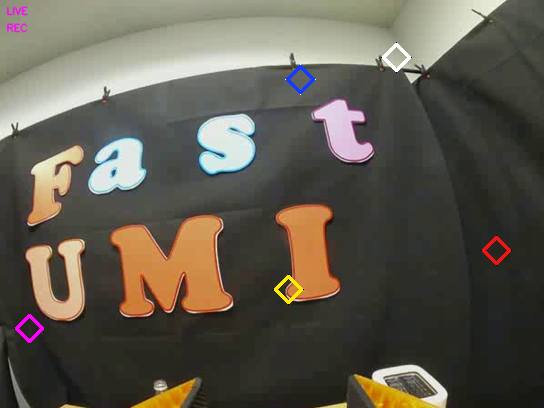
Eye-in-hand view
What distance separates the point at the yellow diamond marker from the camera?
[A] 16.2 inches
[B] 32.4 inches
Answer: B
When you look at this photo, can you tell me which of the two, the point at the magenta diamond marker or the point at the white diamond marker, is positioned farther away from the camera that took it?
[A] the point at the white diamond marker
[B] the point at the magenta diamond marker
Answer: A
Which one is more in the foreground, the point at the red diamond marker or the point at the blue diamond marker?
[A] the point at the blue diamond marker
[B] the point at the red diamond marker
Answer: B
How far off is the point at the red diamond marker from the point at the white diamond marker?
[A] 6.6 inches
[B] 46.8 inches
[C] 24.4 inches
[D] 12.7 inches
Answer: B
